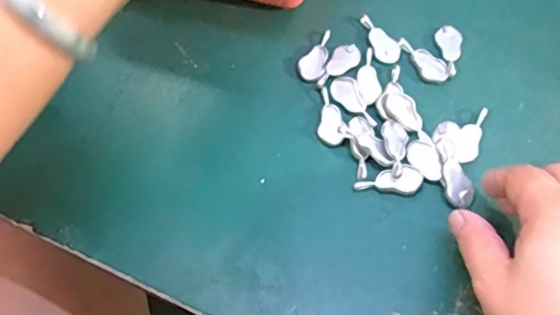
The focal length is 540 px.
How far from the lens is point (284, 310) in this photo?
0.30 meters

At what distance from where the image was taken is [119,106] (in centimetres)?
35.8

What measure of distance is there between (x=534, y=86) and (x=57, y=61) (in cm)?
29.7

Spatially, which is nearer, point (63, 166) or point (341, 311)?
point (341, 311)

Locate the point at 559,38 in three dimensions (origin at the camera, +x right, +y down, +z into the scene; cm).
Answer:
(19.7, -8.4, 37.9)

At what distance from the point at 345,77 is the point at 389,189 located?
85mm

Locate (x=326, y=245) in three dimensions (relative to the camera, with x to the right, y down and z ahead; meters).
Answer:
(0.027, 0.051, 0.315)

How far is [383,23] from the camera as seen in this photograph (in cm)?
38.5

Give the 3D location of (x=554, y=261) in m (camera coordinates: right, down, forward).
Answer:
(0.115, 0.043, 0.225)

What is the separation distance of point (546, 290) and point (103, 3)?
225mm

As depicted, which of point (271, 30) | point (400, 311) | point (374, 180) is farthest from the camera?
point (271, 30)

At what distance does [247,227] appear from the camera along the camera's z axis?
321mm

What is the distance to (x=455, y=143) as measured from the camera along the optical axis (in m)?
0.33

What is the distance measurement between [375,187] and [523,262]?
11.0cm

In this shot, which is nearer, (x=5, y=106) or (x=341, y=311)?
(x=5, y=106)

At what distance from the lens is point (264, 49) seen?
1.248 feet

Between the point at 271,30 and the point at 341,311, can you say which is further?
the point at 271,30

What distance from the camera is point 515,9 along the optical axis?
39.2cm

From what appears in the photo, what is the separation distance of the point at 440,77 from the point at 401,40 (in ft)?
0.13

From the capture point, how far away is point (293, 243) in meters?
0.32

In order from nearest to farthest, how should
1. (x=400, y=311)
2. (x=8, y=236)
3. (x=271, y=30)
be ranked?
1. (x=400, y=311)
2. (x=271, y=30)
3. (x=8, y=236)

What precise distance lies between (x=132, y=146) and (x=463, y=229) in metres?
0.21

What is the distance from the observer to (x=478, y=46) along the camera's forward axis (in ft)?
1.24
